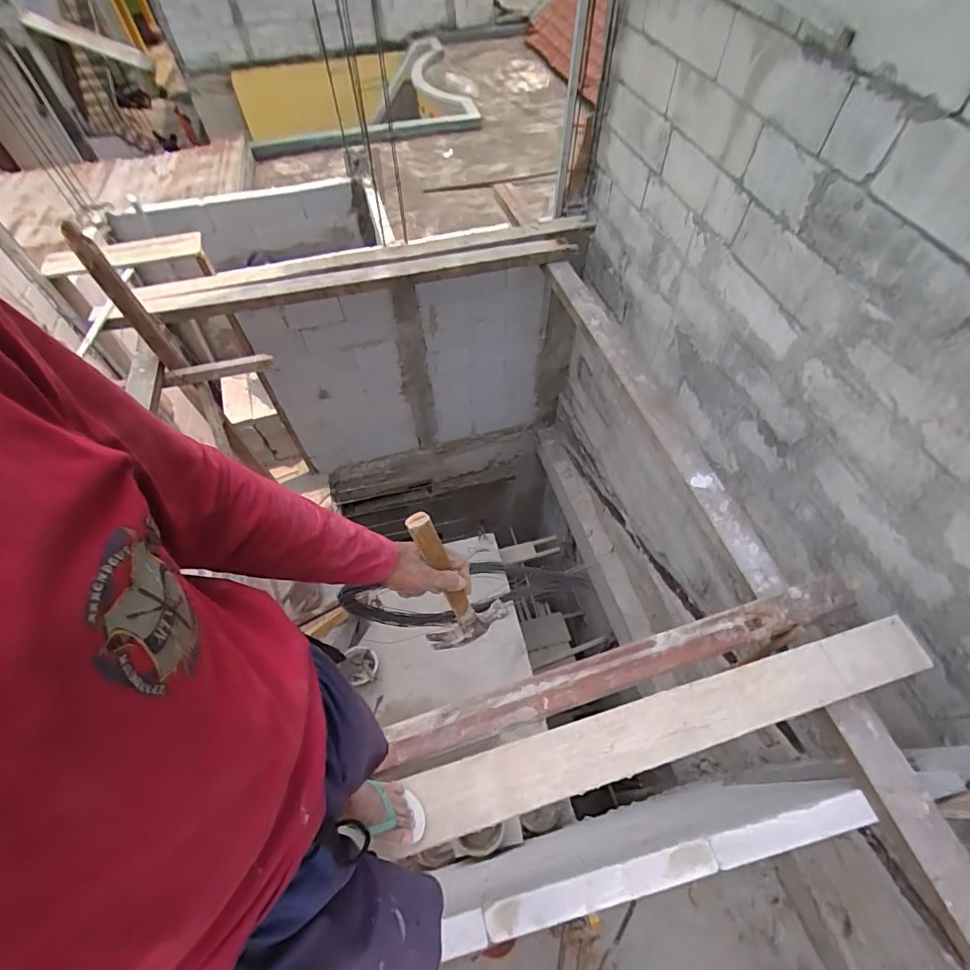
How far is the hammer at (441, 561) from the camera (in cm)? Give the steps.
Opposite edges: (408, 516), (500, 619)
Real size across the line of sight ≈ 18.8 cm
Apparent size = sqrt((500 - 408)^2 + (619 - 516)^2) = 138 px
Focal length ≈ 490 px
Distance = focal length * real size / apparent size = 490 * 18.8 / 138 = 66.8 cm
